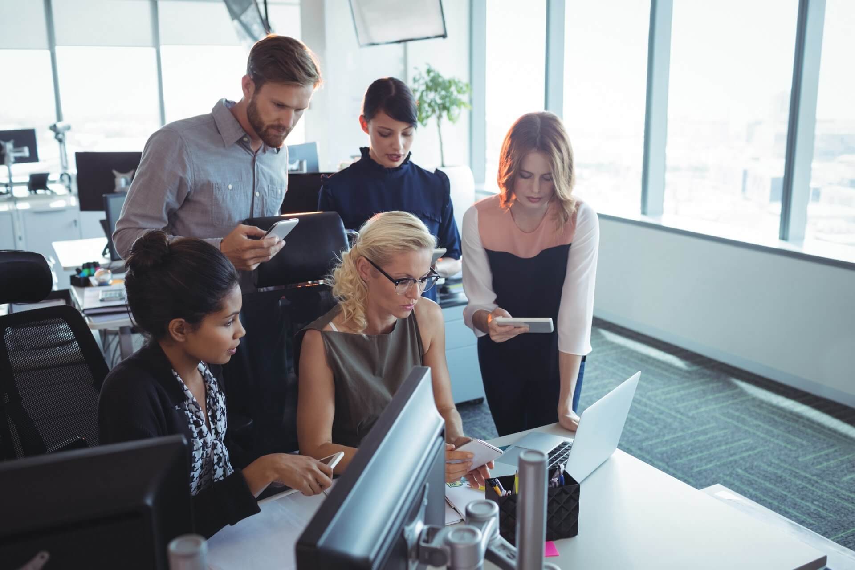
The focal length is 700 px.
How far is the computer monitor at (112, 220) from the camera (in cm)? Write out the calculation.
Endpoints: (115, 192), (115, 260)
Actual span ≈ 34.5 cm
Apparent span = 260 - 192 = 68 px
Distance = focal length · actual span / apparent span = 700 · 34.5 / 68 = 355.1 cm
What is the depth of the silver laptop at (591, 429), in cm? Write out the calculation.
Endpoints: (492, 475), (633, 399)
Actual span ≈ 34.0 cm
Apparent span = √((633 - 492)² + (475 - 399)²) = 160 px
Distance = focal length · actual span / apparent span = 700 · 34.0 / 160 = 148.8 cm
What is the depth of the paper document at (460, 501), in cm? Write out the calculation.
Endpoints: (445, 484), (484, 497)
Actual span ≈ 8.6 cm
Apparent span = √((484 - 445)² + (497 - 484)²) = 41 px
Distance = focal length · actual span / apparent span = 700 · 8.6 / 41 = 146.8 cm
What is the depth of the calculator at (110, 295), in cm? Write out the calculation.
Endpoints: (98, 295), (125, 294)
Actual span ≈ 11.8 cm
Apparent span = √((125 - 98)² + (295 - 294)²) = 27 px
Distance = focal length · actual span / apparent span = 700 · 11.8 / 27 = 305.9 cm
